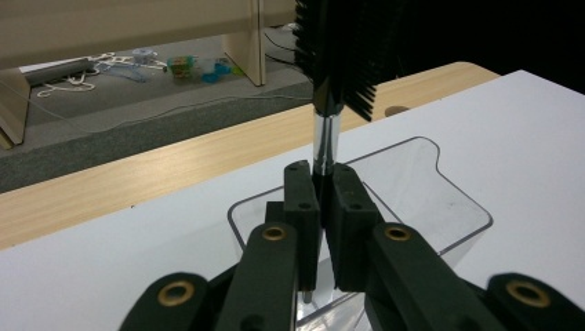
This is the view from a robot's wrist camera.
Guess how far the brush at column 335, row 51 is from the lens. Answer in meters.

0.077 m.

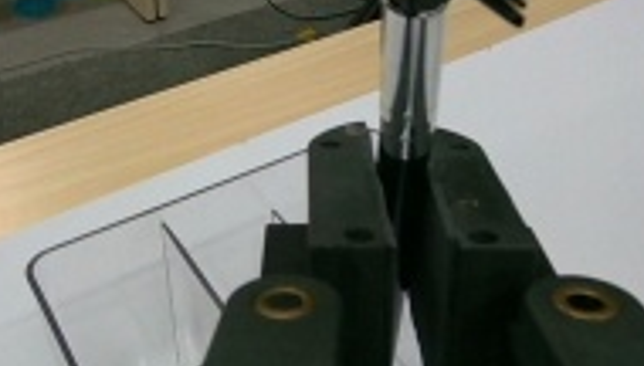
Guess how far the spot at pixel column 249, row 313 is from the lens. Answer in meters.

0.072 m.

